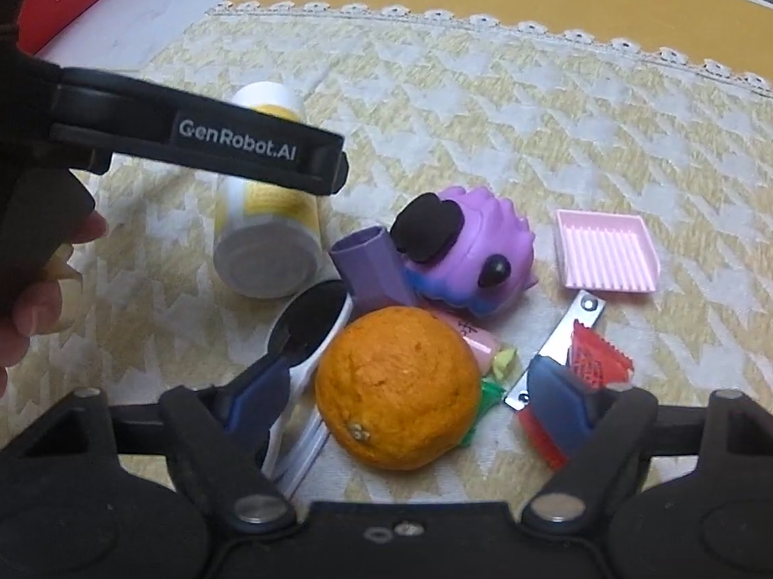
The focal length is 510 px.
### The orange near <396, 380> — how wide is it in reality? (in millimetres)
about 50 millimetres

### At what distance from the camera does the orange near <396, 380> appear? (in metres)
about 0.139 metres

